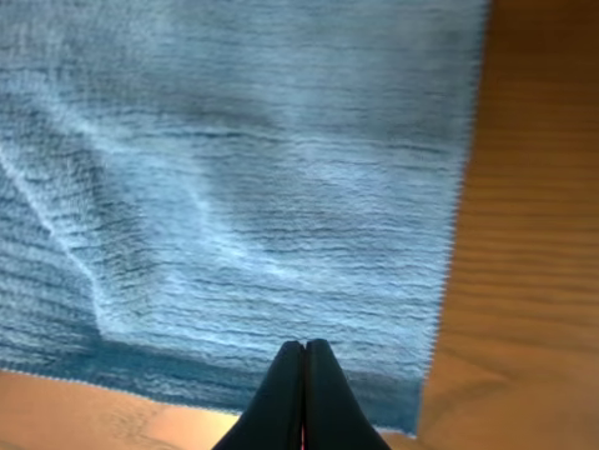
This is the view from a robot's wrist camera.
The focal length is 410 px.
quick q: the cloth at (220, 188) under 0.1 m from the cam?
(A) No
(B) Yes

A

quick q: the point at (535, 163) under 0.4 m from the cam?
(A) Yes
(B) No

A

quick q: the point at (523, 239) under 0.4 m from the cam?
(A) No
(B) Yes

B

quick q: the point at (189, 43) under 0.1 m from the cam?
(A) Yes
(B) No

B

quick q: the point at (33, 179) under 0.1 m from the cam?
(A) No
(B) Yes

A

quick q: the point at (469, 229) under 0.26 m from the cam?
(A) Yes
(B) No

A

